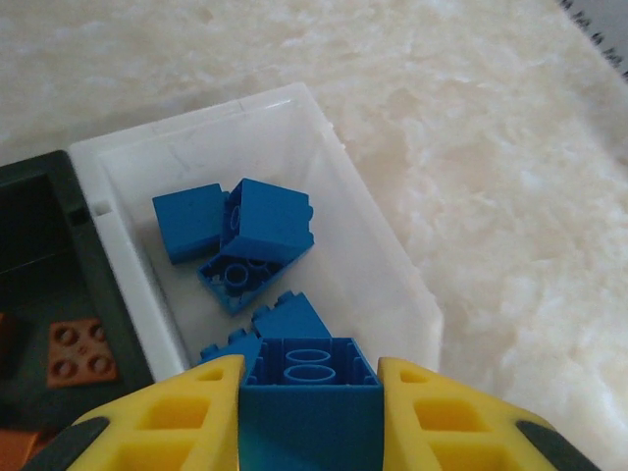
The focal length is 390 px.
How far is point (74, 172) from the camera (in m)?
0.166
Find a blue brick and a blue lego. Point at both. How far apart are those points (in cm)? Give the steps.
Blue brick: at (292, 318), depth ~ 20.7 cm
Blue lego: at (310, 404), depth ~ 8.1 cm
Gap in the image plane ~ 1.1 cm
Depth gap = 20.7 - 8.1 = 12.6 cm
Distance = sqrt(gap in the image plane**2 + depth gap**2) = sqrt(1.1**2 + 12.6**2) = 12.6 cm
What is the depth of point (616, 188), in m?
0.333
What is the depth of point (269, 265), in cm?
22.6
